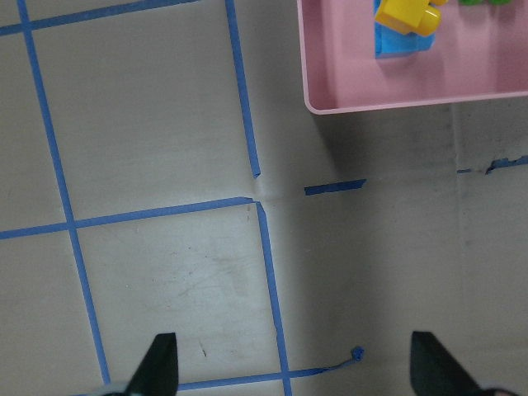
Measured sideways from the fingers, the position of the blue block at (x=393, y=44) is 12.2 centimetres right.
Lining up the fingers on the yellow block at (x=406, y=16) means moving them 12.3 centimetres right and 21.1 centimetres up.
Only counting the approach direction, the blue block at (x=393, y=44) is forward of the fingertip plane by 26.5 centimetres.
